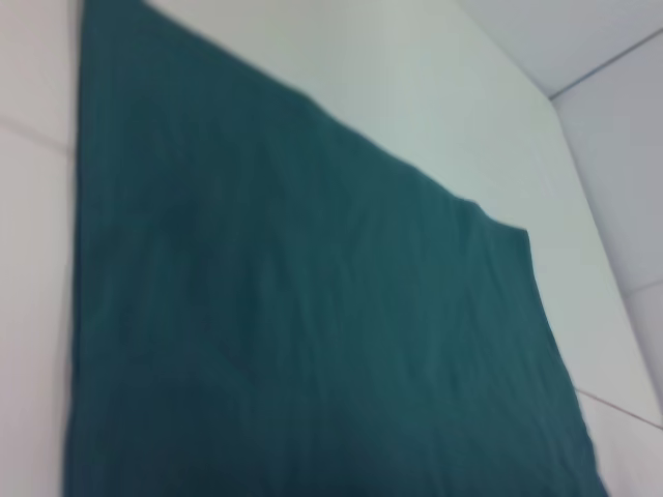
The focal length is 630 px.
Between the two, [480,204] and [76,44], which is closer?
[76,44]

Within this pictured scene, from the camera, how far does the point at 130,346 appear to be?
0.29m

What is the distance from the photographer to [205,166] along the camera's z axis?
376 millimetres

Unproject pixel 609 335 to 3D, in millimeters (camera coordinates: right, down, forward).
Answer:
(358, 105, 800)

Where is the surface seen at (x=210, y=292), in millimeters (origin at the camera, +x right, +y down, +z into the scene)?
(-61, 21, 336)

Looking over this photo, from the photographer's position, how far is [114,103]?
344 millimetres

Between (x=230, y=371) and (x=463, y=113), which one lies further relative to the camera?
(x=463, y=113)

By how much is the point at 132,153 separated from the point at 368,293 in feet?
0.62

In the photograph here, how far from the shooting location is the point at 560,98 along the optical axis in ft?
3.62

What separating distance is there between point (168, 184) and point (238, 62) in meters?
0.14

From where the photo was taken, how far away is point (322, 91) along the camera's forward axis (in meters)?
0.53

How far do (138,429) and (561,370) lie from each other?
18.90 inches

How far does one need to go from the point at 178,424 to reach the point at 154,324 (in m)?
0.05

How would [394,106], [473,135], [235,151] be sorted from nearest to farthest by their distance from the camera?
[235,151] → [394,106] → [473,135]

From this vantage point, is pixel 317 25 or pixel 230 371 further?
pixel 317 25

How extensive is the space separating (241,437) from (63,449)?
8.7cm

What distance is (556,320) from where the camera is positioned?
69.2 centimetres

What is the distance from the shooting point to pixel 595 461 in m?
0.58

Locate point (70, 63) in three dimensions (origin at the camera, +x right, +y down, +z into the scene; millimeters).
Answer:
(-134, -100, 336)

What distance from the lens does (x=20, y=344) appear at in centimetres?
25.4

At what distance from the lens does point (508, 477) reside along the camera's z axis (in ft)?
1.55

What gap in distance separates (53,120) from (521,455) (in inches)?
16.22

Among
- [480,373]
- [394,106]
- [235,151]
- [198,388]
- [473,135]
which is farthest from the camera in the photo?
[473,135]
